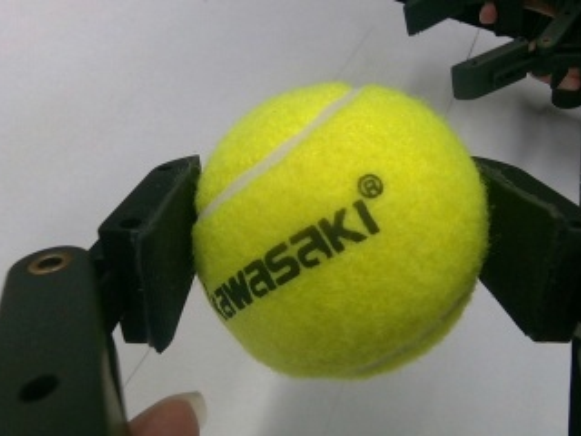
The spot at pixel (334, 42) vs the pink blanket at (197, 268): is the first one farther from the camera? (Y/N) pink blanket not visible
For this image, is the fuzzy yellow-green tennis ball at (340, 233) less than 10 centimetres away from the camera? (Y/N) Y
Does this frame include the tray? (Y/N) N
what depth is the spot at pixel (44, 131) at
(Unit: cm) ~26.4 centimetres
